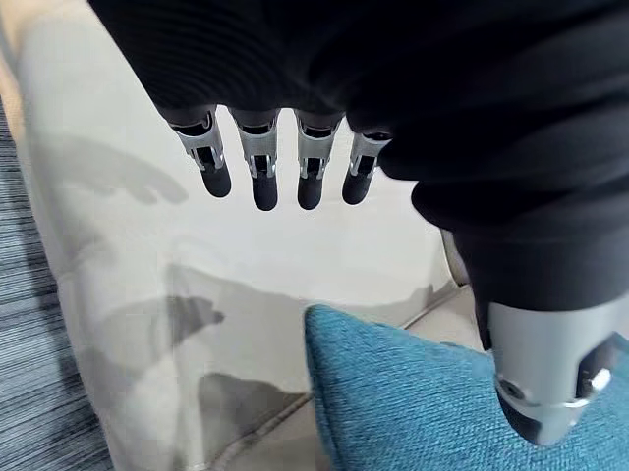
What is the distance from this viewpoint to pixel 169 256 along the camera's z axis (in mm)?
219

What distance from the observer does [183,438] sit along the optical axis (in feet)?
0.702

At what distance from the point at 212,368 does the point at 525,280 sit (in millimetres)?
224

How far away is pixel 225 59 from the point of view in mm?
65

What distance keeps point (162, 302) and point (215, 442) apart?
0.366ft

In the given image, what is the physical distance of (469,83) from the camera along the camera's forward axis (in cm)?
4.7

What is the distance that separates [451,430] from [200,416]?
0.175 m

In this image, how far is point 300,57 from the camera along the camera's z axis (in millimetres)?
60

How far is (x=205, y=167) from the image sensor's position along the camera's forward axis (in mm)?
142

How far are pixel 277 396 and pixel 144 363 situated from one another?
0.350 feet

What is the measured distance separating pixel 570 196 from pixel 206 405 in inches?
9.79

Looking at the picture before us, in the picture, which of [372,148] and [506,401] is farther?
[372,148]

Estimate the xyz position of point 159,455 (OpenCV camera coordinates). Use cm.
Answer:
(-11.2, 14.6, 20.7)

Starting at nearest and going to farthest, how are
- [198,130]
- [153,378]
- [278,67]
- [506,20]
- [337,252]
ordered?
[506,20]
[278,67]
[198,130]
[153,378]
[337,252]

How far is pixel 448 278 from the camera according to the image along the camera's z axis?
49.0 cm

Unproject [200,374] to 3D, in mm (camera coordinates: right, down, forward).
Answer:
(-90, 96, 220)

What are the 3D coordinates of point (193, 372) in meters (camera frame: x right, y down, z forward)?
(-0.094, 0.093, 0.218)

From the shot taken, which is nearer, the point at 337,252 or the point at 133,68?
the point at 133,68

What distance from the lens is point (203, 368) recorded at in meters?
0.222

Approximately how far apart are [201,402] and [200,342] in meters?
0.043

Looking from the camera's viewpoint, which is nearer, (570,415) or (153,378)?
(570,415)

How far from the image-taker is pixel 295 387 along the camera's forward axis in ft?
0.865

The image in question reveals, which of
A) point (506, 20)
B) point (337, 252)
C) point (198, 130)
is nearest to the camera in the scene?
point (506, 20)
